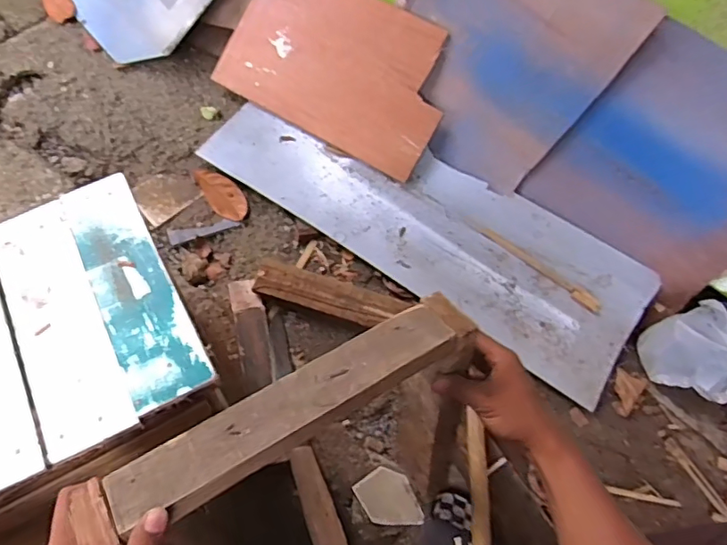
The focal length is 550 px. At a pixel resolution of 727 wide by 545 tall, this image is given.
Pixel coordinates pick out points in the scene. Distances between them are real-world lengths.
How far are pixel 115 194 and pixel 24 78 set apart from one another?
0.841 m

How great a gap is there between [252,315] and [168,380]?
0.412 meters

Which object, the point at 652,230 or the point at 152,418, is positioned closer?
the point at 152,418

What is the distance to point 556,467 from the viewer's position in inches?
20.17

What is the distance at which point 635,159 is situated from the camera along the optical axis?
1.085 meters

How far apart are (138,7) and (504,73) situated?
2.716ft

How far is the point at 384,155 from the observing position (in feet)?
3.704

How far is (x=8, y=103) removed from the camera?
116.4 centimetres

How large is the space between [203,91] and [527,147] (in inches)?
27.93

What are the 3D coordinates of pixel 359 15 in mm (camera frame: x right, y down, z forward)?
(-10, -531, 1119)

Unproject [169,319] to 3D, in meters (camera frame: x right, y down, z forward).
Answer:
(-0.200, 0.048, 0.551)

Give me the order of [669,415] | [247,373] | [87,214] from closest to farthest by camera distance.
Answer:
[87,214], [247,373], [669,415]

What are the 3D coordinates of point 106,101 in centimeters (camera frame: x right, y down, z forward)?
(-57.1, -38.0, 116.8)

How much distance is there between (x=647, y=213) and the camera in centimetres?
110.1

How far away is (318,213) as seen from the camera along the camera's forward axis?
1.063 meters

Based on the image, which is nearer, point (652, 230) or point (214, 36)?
point (652, 230)

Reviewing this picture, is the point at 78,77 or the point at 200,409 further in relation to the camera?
the point at 78,77

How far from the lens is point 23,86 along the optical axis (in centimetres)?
119.6

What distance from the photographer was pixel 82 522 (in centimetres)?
40.6

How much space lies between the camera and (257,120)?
1147mm

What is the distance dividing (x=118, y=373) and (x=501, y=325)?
709 mm

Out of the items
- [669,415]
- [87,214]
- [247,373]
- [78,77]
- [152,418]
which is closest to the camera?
[152,418]

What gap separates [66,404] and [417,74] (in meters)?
0.879
